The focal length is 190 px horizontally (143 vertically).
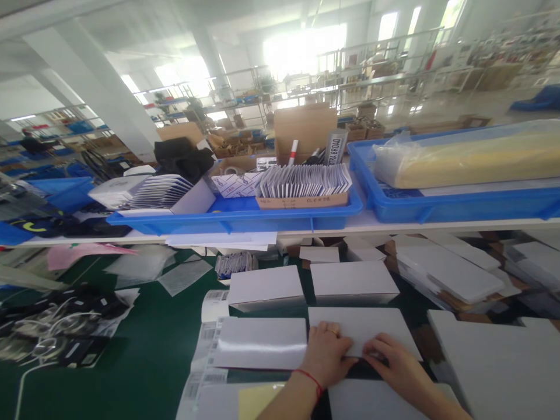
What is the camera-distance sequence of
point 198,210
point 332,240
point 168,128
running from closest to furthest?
point 198,210, point 168,128, point 332,240

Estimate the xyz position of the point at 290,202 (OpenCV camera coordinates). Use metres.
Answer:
(0.014, -0.014, 0.259)

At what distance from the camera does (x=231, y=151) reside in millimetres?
3794

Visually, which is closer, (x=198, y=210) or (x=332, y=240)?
(x=198, y=210)

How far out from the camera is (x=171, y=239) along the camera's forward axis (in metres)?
0.36

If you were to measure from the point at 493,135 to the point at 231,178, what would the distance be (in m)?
0.47

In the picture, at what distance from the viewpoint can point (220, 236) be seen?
0.33 meters

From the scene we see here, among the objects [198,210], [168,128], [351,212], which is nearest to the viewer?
[351,212]

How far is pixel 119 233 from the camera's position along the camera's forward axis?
20.59 inches

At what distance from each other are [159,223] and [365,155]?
1.413ft

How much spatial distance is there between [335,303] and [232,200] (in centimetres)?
54.2

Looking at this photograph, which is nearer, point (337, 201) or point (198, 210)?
point (337, 201)

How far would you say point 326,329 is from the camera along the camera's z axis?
0.42m

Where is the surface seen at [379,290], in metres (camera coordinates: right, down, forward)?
(0.271, 0.290, 0.503)

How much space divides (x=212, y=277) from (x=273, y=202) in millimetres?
707

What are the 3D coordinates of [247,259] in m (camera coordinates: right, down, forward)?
(-0.123, 0.246, 0.689)

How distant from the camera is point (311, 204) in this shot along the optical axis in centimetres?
25.8

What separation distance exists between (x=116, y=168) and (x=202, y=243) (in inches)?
66.61

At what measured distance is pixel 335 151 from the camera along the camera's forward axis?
0.29 m

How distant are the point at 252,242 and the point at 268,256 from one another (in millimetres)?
522

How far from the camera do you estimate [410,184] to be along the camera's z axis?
1.065 feet

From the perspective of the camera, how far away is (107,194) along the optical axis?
44.0 cm

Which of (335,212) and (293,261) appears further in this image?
(293,261)
